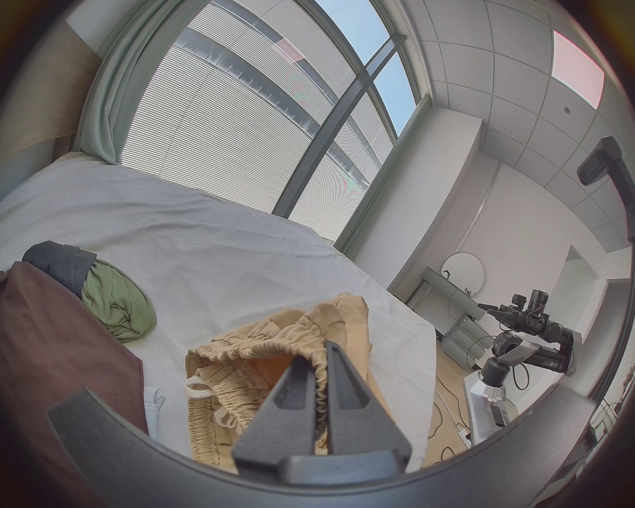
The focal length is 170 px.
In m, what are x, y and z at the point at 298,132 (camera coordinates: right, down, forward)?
(-0.160, -1.022, 1.253)

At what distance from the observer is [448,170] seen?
1670mm

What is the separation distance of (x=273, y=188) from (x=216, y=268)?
1.199 metres

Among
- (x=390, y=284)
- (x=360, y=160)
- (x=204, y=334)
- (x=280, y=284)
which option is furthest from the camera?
(x=390, y=284)

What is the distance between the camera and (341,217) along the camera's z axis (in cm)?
210.0

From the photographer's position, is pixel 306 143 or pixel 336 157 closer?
pixel 306 143

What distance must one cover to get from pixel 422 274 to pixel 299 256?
1966 mm

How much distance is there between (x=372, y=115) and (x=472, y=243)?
2.207 meters

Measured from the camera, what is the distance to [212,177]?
1.016 m

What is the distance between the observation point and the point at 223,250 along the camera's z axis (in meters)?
0.492

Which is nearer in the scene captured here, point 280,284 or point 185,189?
point 280,284

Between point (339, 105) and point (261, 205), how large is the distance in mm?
1191

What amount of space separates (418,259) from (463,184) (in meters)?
1.404

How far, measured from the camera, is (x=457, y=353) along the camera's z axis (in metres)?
1.590

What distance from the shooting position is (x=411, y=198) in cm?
190.9

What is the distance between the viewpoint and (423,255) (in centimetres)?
232.2

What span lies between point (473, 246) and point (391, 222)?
4.607 ft

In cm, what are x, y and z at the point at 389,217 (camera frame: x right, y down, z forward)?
(90.8, -47.0, 204.3)

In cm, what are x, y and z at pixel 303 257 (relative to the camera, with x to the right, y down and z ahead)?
(-6.9, 1.5, 84.0)

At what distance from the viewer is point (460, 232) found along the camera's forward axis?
6.770 feet

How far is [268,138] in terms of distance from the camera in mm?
1122

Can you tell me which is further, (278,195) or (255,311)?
(278,195)

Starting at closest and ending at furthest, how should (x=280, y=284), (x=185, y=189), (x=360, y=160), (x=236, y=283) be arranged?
(x=236, y=283)
(x=280, y=284)
(x=185, y=189)
(x=360, y=160)
